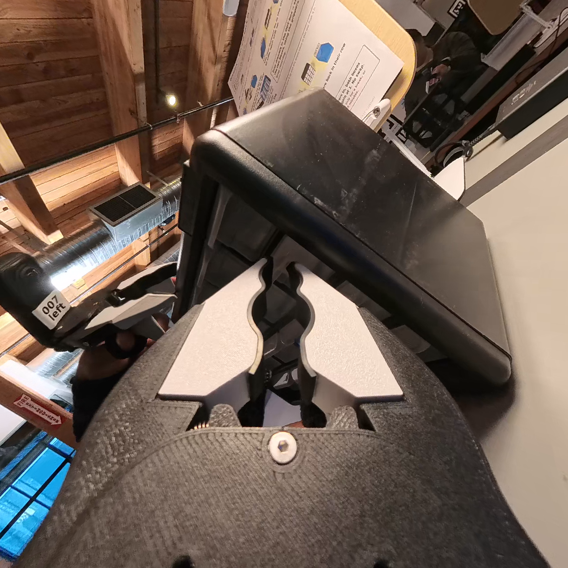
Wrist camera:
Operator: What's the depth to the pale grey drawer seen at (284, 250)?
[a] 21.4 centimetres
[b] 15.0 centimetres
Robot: [b] 15.0 centimetres
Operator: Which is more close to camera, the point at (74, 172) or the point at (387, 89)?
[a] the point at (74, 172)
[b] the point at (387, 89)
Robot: [b] the point at (387, 89)
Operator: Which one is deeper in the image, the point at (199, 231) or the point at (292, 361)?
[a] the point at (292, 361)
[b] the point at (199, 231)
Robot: [a] the point at (292, 361)
